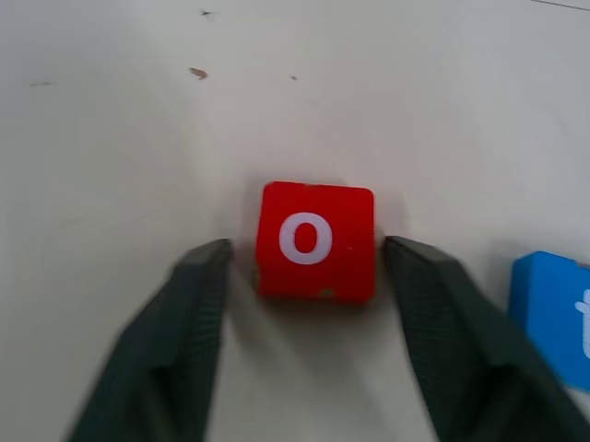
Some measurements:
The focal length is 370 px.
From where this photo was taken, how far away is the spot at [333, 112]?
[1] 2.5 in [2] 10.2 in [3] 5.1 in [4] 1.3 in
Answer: 3
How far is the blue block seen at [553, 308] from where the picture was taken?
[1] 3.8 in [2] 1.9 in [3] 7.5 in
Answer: 1
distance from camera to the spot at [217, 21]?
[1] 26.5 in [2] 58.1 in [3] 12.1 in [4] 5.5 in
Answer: 4
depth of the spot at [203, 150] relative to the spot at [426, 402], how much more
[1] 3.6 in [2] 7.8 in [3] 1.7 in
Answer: 3
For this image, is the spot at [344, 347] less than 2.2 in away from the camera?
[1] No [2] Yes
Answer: 1
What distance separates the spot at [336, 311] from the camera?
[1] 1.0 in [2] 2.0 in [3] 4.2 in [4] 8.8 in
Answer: 3
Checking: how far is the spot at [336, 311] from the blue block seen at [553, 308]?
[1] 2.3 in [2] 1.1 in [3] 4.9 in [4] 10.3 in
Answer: 1
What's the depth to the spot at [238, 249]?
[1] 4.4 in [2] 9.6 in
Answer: 1
